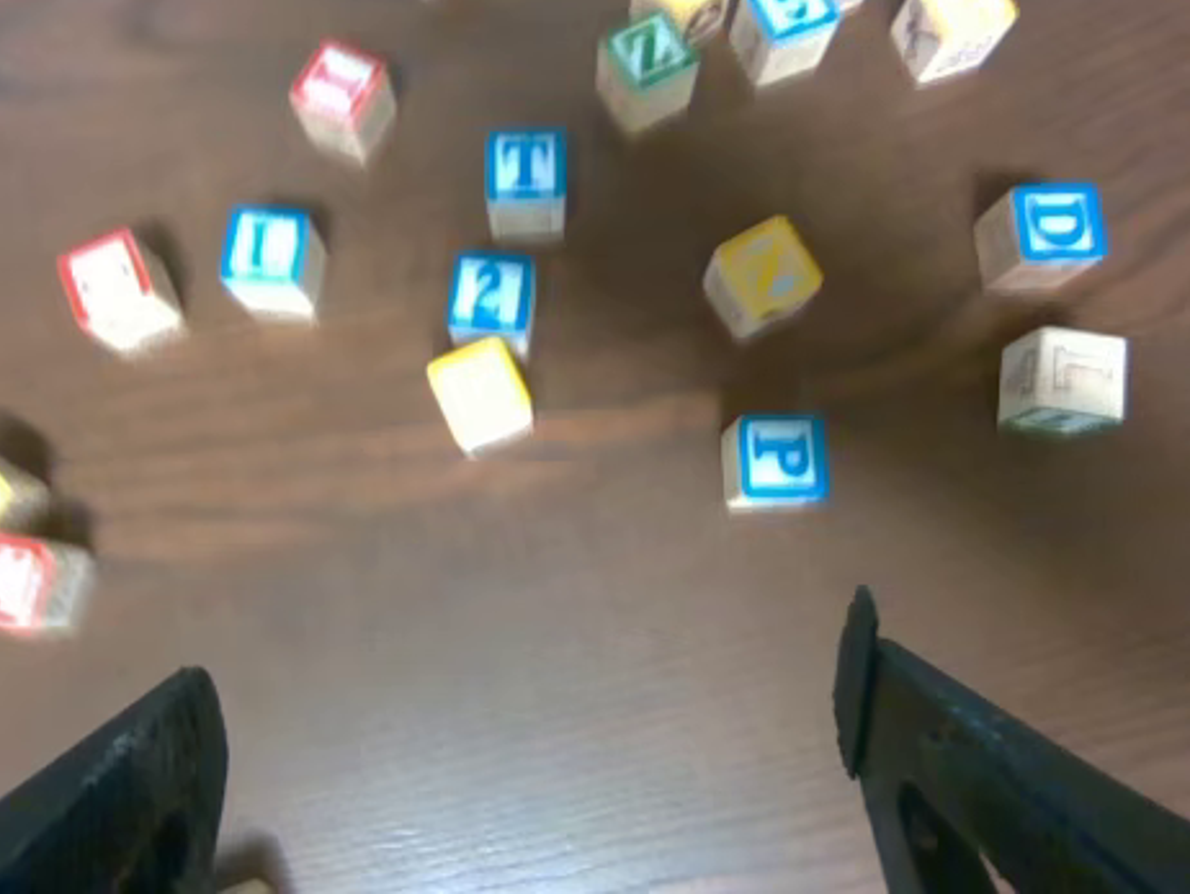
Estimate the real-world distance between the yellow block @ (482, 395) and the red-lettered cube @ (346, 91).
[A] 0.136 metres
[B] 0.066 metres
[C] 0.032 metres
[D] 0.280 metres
A
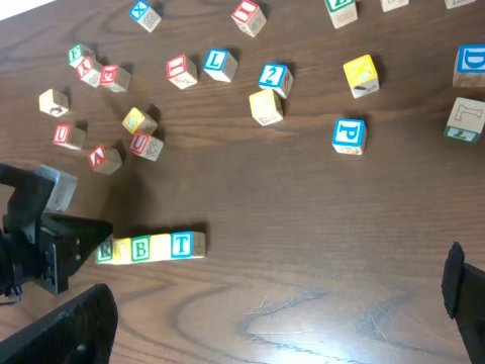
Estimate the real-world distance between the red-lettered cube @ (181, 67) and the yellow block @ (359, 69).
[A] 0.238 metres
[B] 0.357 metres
A
